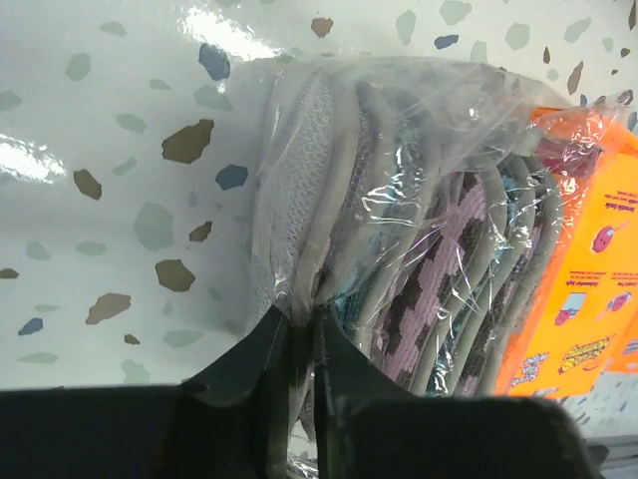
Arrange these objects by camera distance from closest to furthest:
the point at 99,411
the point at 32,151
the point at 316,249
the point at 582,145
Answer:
the point at 99,411 → the point at 316,249 → the point at 32,151 → the point at 582,145

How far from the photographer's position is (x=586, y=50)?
256 millimetres

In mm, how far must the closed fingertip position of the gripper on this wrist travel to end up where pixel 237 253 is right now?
71

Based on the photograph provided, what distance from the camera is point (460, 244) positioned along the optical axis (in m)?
0.14

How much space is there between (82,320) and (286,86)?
0.15 meters

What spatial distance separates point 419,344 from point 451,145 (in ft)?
0.25

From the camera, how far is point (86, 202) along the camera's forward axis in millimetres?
166

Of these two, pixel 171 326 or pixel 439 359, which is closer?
pixel 439 359

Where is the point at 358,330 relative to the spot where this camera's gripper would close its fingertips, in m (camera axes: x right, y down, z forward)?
(0.020, 0.006, -0.014)

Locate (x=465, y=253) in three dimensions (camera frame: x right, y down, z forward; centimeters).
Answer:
(5.2, 0.4, 14.5)

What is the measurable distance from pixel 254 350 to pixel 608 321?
0.23m

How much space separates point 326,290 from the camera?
13.0 cm

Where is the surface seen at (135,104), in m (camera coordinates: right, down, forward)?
(-0.079, -0.057, 0.160)

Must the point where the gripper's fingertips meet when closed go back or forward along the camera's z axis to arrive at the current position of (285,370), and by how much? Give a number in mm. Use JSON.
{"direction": "back", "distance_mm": 64}

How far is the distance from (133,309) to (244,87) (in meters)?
0.12

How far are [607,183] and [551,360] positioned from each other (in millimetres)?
107

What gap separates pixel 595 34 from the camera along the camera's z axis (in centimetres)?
25.4

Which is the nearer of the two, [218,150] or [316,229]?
[316,229]

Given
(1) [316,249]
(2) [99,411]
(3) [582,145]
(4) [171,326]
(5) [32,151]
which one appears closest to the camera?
(2) [99,411]

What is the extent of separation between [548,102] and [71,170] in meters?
0.28

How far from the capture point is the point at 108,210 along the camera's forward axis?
17.1 centimetres

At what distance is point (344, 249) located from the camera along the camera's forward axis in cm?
12.9

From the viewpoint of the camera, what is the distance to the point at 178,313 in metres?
0.20

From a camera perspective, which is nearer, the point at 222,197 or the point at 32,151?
the point at 32,151

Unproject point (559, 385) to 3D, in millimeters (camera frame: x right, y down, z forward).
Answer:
(147, 90, 242)

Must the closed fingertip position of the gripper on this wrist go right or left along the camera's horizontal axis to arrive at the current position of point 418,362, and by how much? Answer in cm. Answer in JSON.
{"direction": "right", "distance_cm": 4.4}

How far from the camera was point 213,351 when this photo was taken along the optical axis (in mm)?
221
